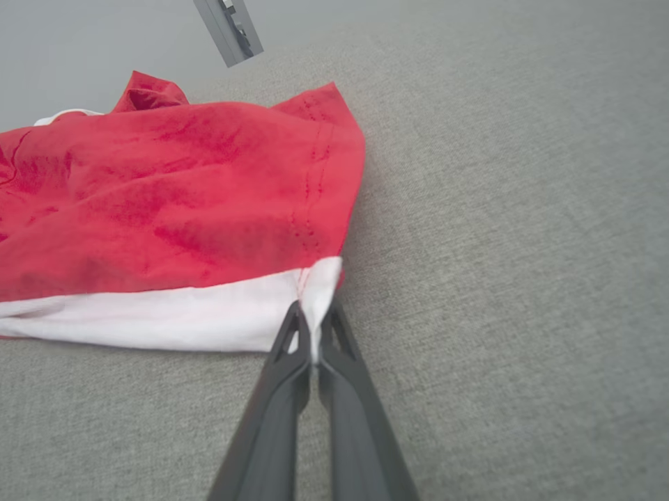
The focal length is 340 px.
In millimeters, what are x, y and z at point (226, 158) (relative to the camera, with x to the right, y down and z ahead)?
(-44, -37, 136)

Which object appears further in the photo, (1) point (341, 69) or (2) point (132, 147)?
(1) point (341, 69)

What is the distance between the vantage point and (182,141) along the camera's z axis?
0.470 ft

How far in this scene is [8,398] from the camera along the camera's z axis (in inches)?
5.11

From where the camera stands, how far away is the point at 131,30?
0.504 metres

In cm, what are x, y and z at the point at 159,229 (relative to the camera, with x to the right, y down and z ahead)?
(-6.9, -0.8, 13.0)

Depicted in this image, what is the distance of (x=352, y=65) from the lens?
8.08 inches

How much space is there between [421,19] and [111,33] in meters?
0.531

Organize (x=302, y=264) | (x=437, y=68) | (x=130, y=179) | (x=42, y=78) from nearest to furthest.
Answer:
1. (x=302, y=264)
2. (x=130, y=179)
3. (x=437, y=68)
4. (x=42, y=78)

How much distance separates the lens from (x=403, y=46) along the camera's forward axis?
0.656 ft

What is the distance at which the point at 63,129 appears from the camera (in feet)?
0.545

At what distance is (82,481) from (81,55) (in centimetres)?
65.0

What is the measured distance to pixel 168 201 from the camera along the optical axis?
133 millimetres

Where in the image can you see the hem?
(313, 319)

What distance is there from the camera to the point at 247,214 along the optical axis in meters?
0.116

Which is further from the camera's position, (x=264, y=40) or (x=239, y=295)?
(x=264, y=40)

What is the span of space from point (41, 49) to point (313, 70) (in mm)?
560
